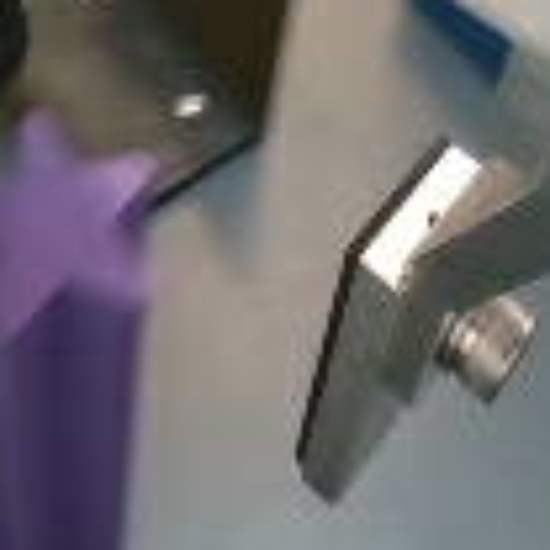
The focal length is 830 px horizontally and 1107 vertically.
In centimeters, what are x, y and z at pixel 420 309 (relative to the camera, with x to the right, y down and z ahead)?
(1.9, 0.4, 11.5)

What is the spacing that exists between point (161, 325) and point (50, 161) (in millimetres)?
177

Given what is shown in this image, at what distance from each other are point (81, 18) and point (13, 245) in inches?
11.00

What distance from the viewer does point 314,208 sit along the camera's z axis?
386 millimetres

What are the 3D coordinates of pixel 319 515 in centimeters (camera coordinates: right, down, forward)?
(1.6, 6.7, 30.9)

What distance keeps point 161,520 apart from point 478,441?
0.419ft

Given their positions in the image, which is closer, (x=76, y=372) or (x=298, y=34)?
(x=76, y=372)

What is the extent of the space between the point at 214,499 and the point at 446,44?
24.1cm

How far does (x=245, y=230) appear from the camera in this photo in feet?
1.22

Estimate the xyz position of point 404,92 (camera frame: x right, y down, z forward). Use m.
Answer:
(0.061, -0.066, 0.437)

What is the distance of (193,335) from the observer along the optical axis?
339 mm

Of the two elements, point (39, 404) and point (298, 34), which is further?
point (298, 34)

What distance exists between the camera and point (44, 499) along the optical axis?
0.18 meters

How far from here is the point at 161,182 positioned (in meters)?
0.37

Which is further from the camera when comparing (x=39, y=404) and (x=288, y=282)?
(x=288, y=282)

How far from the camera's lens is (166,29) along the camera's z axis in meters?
0.42

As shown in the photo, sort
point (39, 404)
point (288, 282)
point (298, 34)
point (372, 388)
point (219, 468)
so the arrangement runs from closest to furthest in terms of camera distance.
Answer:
point (372, 388)
point (39, 404)
point (219, 468)
point (288, 282)
point (298, 34)

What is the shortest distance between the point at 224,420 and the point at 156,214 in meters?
0.08

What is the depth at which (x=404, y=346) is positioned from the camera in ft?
0.39

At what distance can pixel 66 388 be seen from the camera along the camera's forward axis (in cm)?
16.7

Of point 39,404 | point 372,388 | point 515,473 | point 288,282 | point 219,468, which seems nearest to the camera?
point 372,388

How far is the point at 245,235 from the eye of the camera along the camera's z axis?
1.216ft

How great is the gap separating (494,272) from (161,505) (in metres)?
0.21
